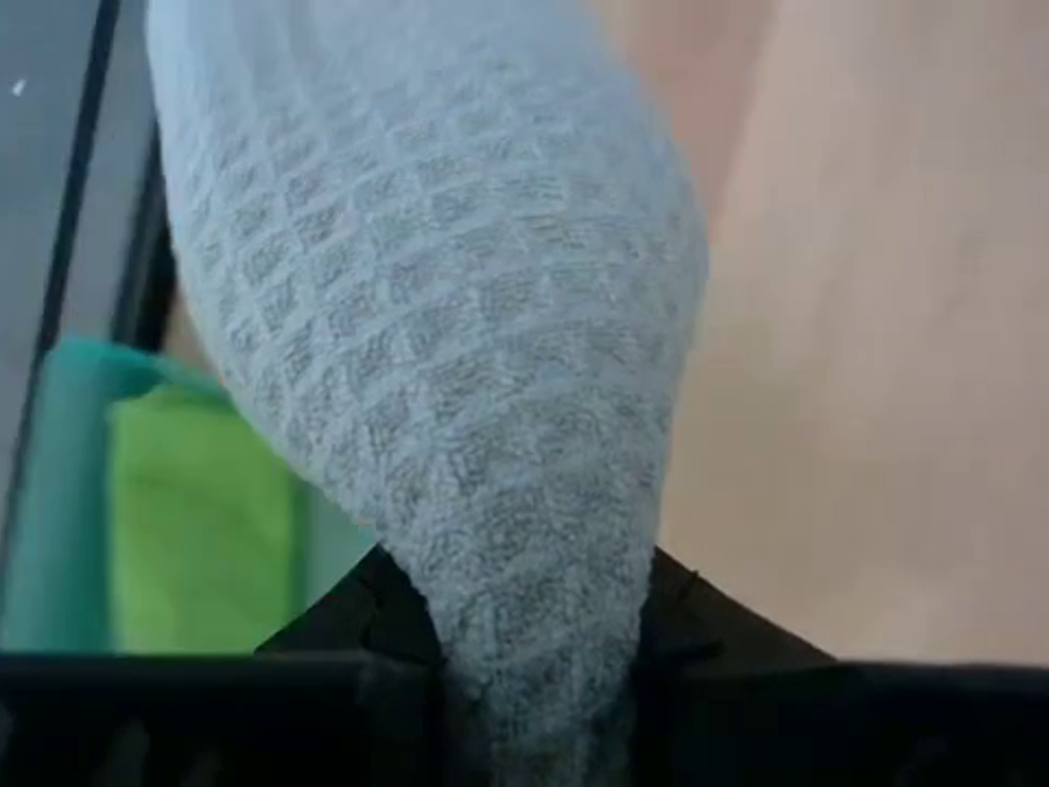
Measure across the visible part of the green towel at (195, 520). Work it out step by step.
Physical size: about 7.7 cm
Edges: (110, 520), (296, 520)
Apparent size = 296 - 110 = 186 px
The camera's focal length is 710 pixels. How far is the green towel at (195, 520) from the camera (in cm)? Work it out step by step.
Distance = focal length * physical size / apparent size = 710 * 7.7 / 186 = 29.4 cm
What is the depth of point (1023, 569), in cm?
20.4
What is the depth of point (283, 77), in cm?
9.4
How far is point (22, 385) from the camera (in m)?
1.715
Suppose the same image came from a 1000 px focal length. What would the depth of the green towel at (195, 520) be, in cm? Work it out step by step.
Distance = focal length * physical size / apparent size = 1000 * 7.7 / 186 = 41.4 cm
